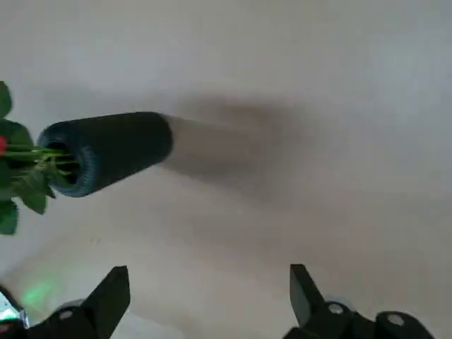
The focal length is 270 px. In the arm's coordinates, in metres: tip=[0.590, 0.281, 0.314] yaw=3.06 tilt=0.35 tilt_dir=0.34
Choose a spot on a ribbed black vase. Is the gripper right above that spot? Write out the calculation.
Ribbed black vase: pixel (110, 147)
Where the gripper would land: (283, 157)
Error right in the image ≈ -0.199 m
Error up in the image ≈ 0.033 m
Image right, in the arm's axes = (cos(yaw), sin(yaw)) = (cos(3.06), sin(3.06)) = (-0.997, 0.082)
Image up, in the arm's axes = (-sin(yaw), cos(yaw)) = (-0.082, -0.997)
Move = error right × image right + error up × image up = -0.199 × (-0.997, 0.082) + 0.033 × (-0.082, -0.997) = (0.196, -0.049) m
Goal = tip + move = (0.590, 0.281) + (0.196, -0.049) = (0.786, 0.232) m
Distance to move = √(0.196² + (-0.049)²) = 0.202 m
Lined up (within 0.02 m)? 0.202 ≥ 0.02, so no
